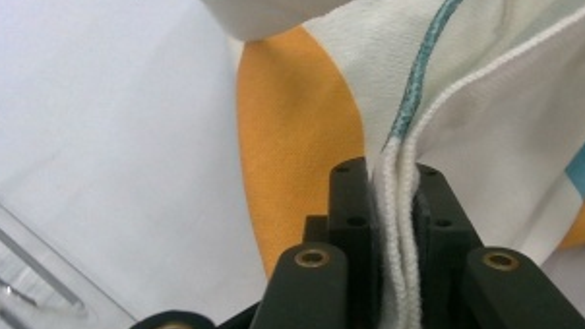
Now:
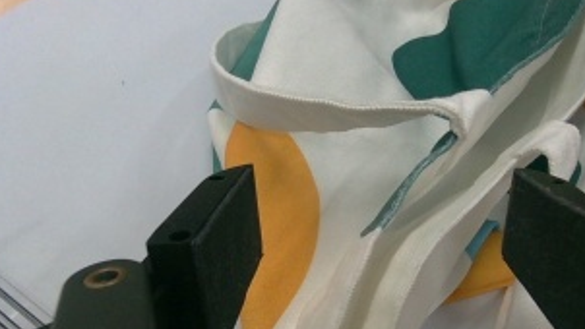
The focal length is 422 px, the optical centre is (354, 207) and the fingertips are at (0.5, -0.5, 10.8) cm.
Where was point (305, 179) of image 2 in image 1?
[338, 95]
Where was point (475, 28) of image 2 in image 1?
out of view
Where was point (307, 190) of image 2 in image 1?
[342, 111]
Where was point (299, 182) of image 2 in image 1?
[330, 101]
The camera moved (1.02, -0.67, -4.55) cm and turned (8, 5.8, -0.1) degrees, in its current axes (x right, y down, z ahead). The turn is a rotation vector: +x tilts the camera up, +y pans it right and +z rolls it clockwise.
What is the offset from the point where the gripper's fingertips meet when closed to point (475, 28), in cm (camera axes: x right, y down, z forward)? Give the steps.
Match in image 1: out of view, so can't triangulate
Estimated depth ≈ 24.5 cm
Right of the camera = (x - centre x) × depth / focal length = (475 - 354) × 24.5 / 422 = 7.0 cm
Down from the camera = (y - centre y) × depth / focal length = (28 - 207) × 24.5 / 422 = -10.4 cm
From the fingertips = (right, down, depth) - fingertips = (7.0, -10.4, 24.5) - (0.5, -0.5, 10.8) = (6.5, -9.9, 13.7) cm
Between the fingers? no
